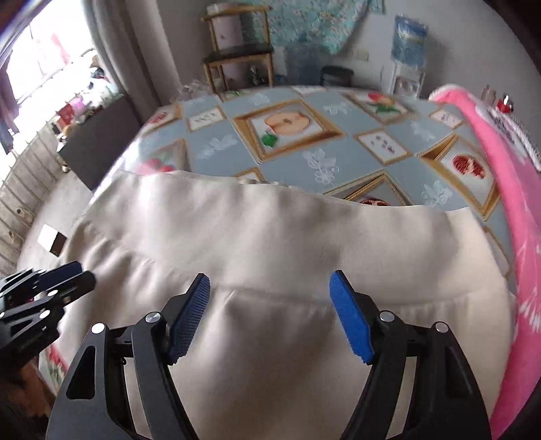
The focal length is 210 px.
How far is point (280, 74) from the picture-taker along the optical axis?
4.628ft

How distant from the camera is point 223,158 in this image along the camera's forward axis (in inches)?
10.28

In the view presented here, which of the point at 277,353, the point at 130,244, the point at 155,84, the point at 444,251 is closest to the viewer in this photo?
the point at 277,353

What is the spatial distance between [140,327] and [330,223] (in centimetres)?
13.7

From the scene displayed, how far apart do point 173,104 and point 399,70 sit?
151.0cm

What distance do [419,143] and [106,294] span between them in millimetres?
450

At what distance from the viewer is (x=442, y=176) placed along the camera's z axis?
0.664 ft

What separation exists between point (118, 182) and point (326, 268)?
277 millimetres

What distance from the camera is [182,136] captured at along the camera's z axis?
0.308 metres

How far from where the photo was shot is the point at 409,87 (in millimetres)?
1027

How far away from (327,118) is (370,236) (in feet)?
0.752

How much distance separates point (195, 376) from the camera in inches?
4.14

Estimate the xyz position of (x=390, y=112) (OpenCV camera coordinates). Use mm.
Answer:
(224, -205, 294)

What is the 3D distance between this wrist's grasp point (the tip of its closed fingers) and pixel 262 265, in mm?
12

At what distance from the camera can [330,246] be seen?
13.9 centimetres

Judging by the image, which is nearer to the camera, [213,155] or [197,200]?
[197,200]

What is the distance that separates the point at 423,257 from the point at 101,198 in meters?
0.363

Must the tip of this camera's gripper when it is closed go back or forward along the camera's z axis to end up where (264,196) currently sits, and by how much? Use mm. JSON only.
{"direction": "forward", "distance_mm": 33}

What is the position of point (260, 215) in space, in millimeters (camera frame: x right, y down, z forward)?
(-5, -7, 153)

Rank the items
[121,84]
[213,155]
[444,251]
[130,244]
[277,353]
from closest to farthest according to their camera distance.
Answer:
[277,353] < [444,251] < [130,244] < [213,155] < [121,84]

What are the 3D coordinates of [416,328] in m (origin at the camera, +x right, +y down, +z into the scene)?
(0.064, 0.045, 0.065)

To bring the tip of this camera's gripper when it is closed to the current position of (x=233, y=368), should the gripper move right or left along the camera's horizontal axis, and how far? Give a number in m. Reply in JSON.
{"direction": "left", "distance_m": 0.022}

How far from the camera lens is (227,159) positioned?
25.9 cm

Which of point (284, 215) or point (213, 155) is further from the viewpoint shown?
point (213, 155)

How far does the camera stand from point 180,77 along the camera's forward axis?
1.142 meters

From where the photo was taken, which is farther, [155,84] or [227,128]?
[155,84]

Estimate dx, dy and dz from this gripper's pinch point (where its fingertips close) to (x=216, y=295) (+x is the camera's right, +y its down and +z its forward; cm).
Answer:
(-3.6, 1.2, 0.3)
